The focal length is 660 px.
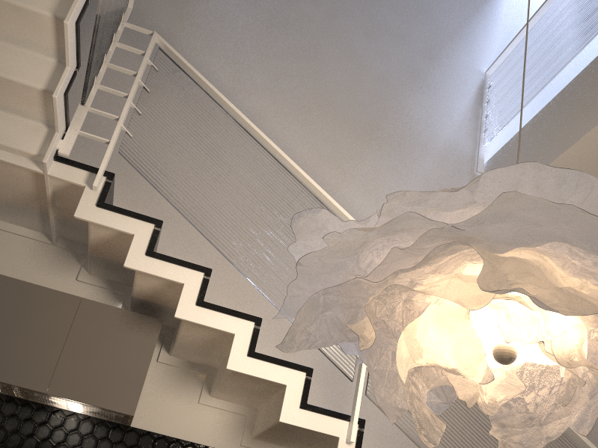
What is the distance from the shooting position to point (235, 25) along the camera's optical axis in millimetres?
5056

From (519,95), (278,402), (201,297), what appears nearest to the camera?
(201,297)

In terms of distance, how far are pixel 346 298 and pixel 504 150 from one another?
3609mm

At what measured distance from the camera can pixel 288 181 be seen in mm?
3472

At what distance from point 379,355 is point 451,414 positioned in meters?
1.63

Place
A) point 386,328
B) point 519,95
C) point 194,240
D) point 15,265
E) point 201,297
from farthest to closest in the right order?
point 519,95
point 194,240
point 15,265
point 201,297
point 386,328

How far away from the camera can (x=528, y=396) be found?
1.61m

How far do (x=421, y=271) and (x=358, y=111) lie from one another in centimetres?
367

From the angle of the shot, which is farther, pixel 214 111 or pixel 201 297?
pixel 214 111

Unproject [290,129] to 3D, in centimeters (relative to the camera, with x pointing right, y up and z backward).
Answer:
(-6, 68, -479)

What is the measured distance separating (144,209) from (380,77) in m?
2.20

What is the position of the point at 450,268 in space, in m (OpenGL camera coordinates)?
(0.34, -0.10, -1.50)

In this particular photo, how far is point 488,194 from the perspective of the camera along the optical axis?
1.23 m

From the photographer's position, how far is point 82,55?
4566 millimetres

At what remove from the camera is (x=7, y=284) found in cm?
343

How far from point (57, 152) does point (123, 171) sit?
108 centimetres

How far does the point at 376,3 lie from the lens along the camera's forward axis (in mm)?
5577

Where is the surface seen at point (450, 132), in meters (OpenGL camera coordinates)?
(1.18, 0.71, -5.20)

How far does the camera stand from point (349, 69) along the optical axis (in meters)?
5.19

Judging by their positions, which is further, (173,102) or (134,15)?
(134,15)

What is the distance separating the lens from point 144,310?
374 cm

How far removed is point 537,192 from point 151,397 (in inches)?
118
